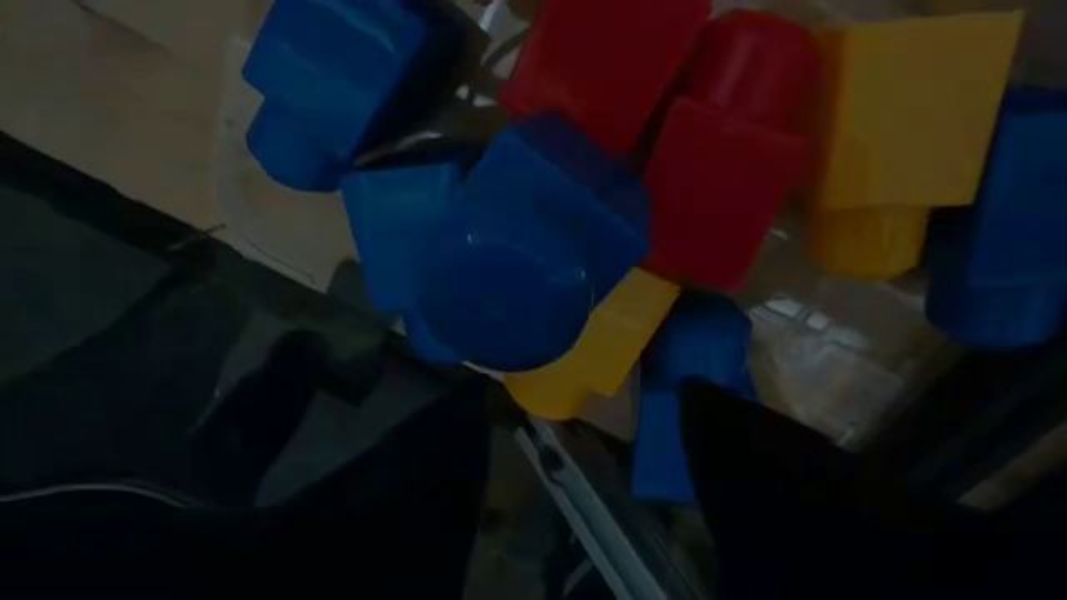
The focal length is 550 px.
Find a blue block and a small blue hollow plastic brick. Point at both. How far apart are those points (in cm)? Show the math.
Blue block: at (542, 242), depth ≈ 7.5 cm
Small blue hollow plastic brick: at (997, 240), depth ≈ 11.9 cm
Offset in the image plane ≈ 10.1 cm
Depth offset = 11.9 - 7.5 = 4.4 cm
Distance = sqrt(offset in the image plane^2 + depth offset^2) = sqrt(10.1^2 + 4.4^2) = 11.0 cm
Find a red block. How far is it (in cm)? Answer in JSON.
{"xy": [606, 49], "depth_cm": 11.4}
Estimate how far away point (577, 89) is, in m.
0.118
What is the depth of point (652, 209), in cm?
12.5
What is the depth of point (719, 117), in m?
0.116
